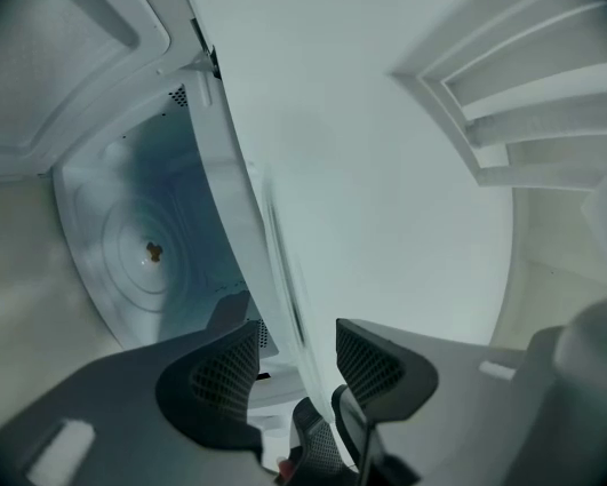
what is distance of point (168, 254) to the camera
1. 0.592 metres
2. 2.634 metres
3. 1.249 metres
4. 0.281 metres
4. 0.281 metres
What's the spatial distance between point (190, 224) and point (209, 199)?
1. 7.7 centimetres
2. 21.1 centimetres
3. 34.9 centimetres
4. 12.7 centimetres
1. 7.7 centimetres
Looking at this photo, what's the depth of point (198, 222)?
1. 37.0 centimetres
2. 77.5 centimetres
1. 37.0 centimetres
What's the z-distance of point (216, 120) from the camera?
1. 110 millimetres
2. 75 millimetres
1. 110 millimetres
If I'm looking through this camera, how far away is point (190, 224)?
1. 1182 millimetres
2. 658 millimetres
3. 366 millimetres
3. 366 millimetres
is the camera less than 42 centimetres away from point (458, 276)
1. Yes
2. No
2. No
